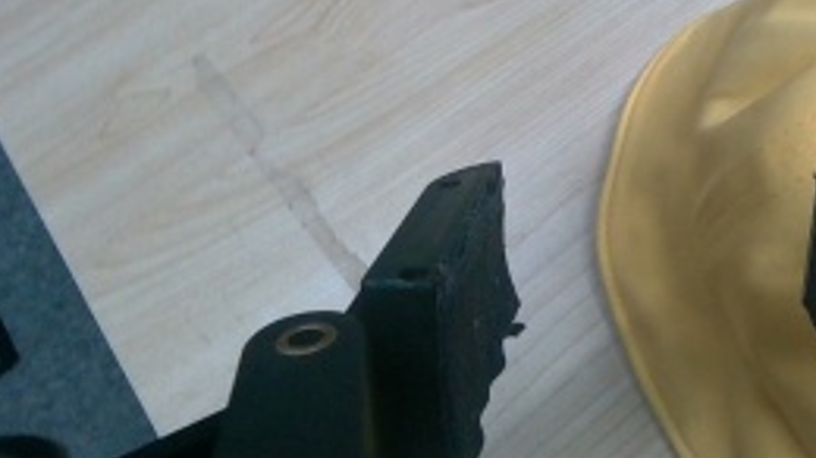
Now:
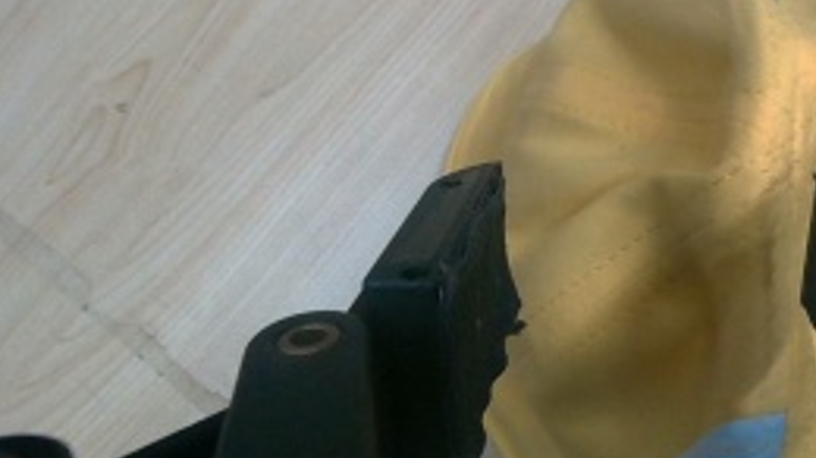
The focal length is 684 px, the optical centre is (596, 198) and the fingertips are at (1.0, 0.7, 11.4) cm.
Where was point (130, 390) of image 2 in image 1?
[271, 234]
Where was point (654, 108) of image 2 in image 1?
out of view
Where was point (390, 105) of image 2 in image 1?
[584, 35]
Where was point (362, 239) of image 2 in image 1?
[534, 143]
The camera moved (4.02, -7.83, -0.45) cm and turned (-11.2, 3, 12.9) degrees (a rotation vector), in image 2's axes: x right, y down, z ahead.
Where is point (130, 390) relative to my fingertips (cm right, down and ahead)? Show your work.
In image 1: (271, 234)
Lens distortion: small
With the camera's turn undone = (271, 234) rotated by (11.2, -3, -12.9) degrees = (228, 178)
Disparity in y = 178 − 390 = -212 px
Pixels from centre = 178 − 198 = -20 px
Depth = (focal length × move down − pixels from centre × move ahead) / disparity = (684 × (-7.83) − (-20) × (-0.45)) / (-212) = (-5355.72 − 9) / (-212) = -5364.72 / (-212) = 25.3 cm
Right of the camera ≈ -17.5 cm
Down from the camera ≈ 7.2 cm
From the fingertips = (right, down, depth) − fingertips = (-17.5, 7.2, 25.3) − (1.0, 0.7, 11.4) = (-18.5, 6.5, 13.9) cm
Would the fingertips close on that exact spot? no
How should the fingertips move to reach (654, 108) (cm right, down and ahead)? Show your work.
In image 1: out of view, so can't triangulate
Depth ≈ 16.1 cm
Right of the camera = (x − centre x) × depth / focal length = (654 − 596) × 16.1 / 684 = 1.4 cm
Down from the camera = (y − centre y) × depth / focal length = (108 − 198) × 16.1 / 684 = -2.1 cm
From the fingertips = (right, down, depth) − fingertips = (1.4, -2.1, 16.1) − (1.0, 0.7, 11.4) = (0.4, -2.8, 4.7) cm
Would the fingertips close on that exact spot? no
